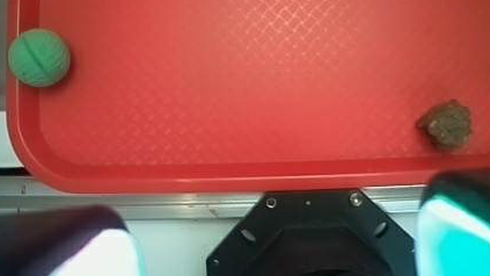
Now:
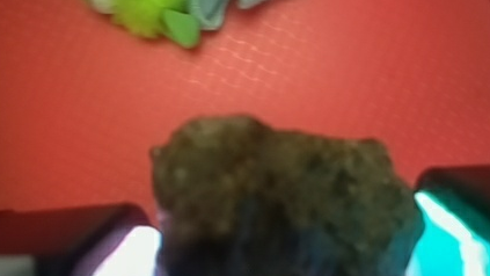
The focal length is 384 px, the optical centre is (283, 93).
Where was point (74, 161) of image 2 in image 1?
[170, 14]
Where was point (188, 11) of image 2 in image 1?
out of view
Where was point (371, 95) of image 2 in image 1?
[407, 41]
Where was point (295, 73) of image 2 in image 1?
[355, 5]
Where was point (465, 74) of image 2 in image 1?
[485, 51]
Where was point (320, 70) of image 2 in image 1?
[375, 9]
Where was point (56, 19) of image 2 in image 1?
out of view
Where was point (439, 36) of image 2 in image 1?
[474, 15]
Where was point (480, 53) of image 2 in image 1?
out of view
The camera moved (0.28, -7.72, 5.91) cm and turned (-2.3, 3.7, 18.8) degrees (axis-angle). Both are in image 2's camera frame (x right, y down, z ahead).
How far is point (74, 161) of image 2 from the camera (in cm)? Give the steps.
Match in image 1: (170, 14)
Lens distortion: too large to triangulate
Estimated depth ≈ 22.2 cm
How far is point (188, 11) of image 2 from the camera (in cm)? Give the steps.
Match in image 1: out of view, so can't triangulate
Estimated depth ≈ 21.0 cm
